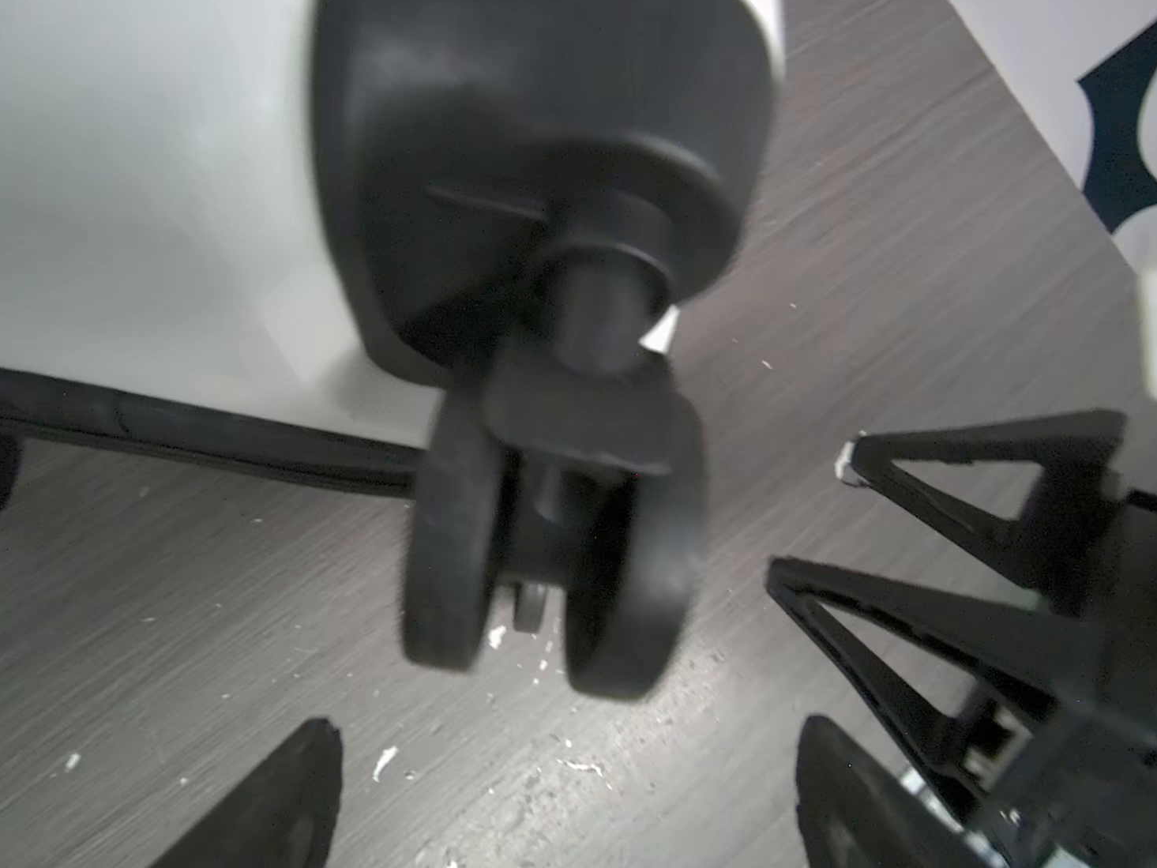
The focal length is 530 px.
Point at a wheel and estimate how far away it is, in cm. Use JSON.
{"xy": [629, 599], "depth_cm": 7.7}
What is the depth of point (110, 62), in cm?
6.3
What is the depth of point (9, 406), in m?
0.132
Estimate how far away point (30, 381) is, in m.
0.129
